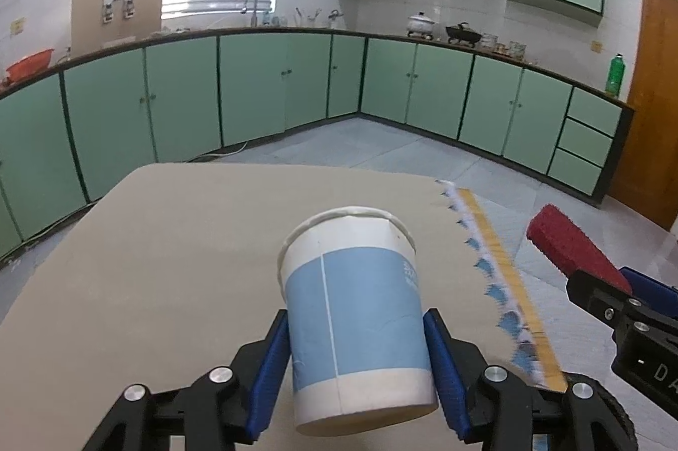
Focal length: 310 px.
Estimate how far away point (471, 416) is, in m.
0.063
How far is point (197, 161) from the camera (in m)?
1.553
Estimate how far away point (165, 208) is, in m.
0.330
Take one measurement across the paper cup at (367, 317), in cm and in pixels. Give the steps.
True size: about 4.7 cm
Endpoints: (289, 329), (422, 310)
Size in pixels = sqrt((422 - 289)^2 + (329 - 310)^2) = 134 px
